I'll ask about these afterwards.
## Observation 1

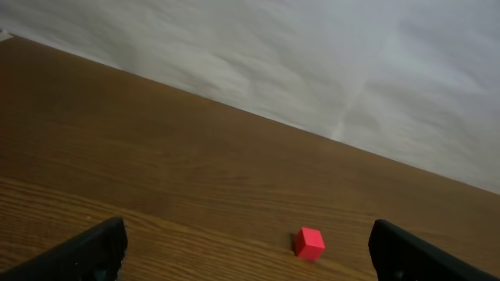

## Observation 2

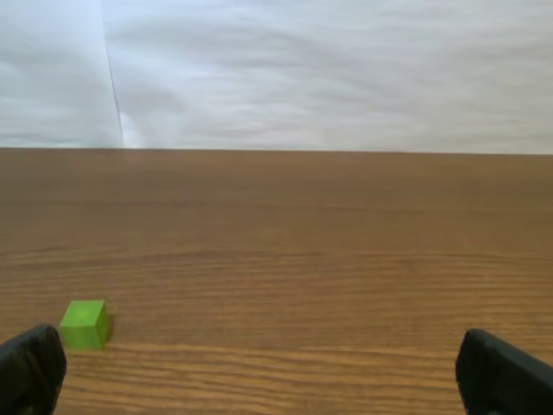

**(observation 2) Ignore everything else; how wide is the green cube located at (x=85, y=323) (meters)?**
Roughly 0.035 meters.

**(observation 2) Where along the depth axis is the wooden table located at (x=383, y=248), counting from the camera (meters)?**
Looks like 0.414 meters.

